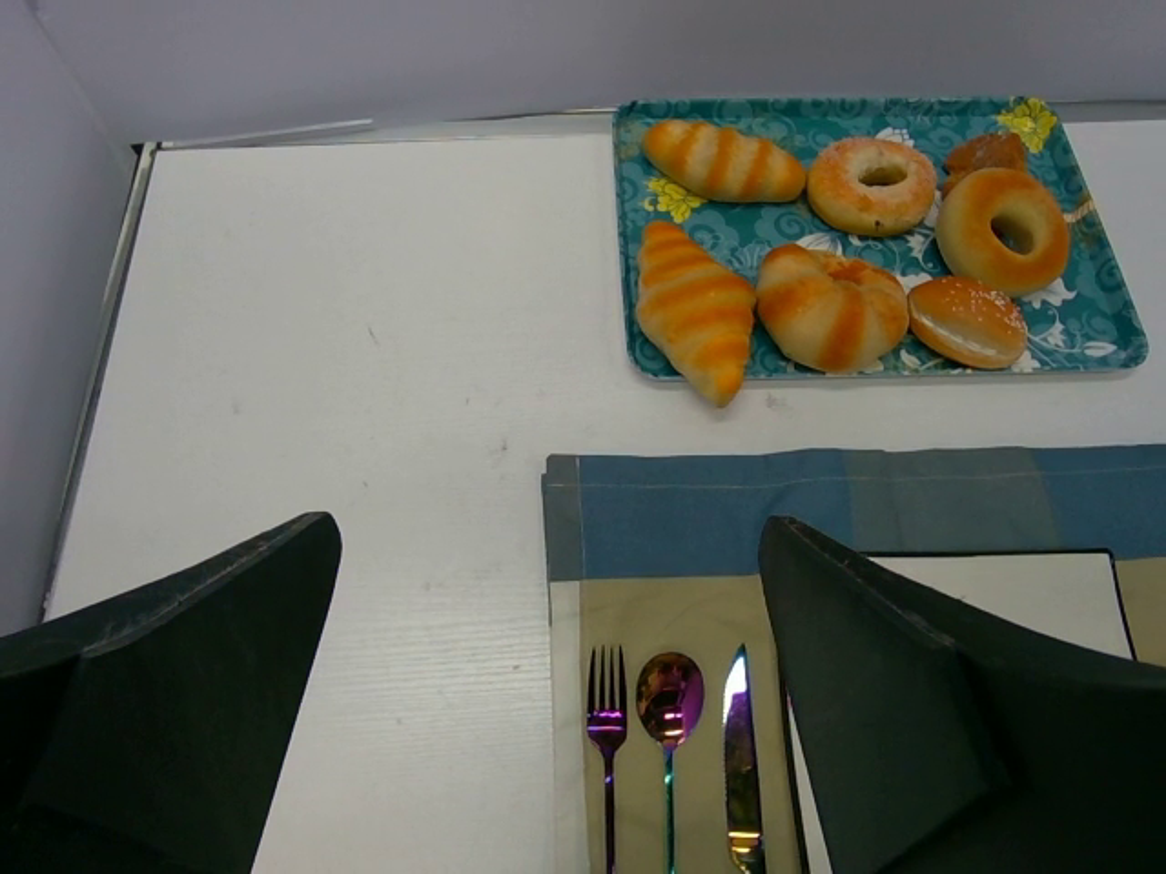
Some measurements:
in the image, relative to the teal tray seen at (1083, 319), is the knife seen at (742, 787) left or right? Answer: left
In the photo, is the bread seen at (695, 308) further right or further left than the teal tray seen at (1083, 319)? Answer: left
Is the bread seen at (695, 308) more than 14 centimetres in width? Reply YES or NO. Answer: NO.
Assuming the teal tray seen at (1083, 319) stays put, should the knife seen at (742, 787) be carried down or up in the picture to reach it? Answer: up
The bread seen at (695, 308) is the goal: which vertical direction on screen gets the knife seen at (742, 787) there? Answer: up
